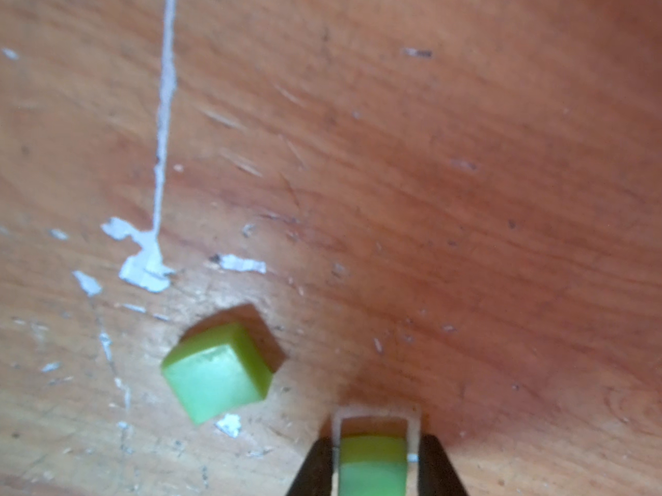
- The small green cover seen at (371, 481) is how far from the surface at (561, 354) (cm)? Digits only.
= 5.9
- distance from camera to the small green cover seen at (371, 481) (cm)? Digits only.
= 8.8
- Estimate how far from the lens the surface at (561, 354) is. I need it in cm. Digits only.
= 8.3
